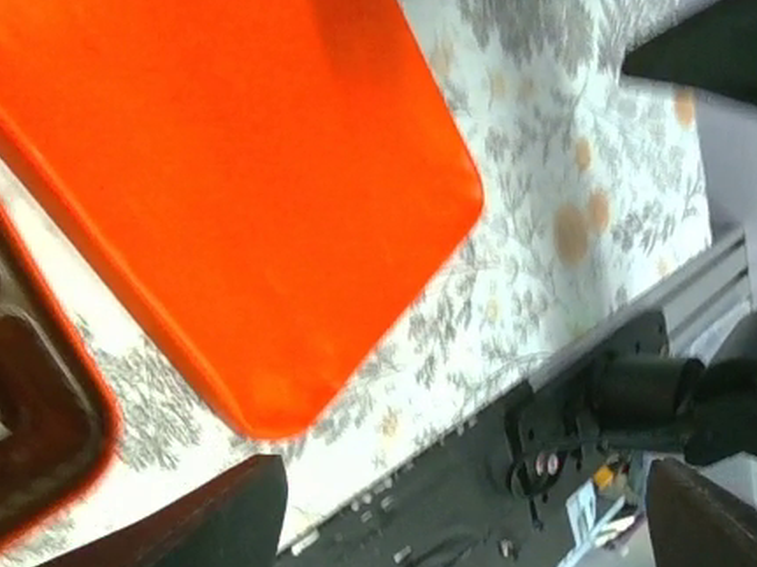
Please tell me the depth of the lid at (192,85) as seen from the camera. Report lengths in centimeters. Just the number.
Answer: 26.3
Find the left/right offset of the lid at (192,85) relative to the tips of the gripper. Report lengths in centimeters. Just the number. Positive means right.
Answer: -9.8
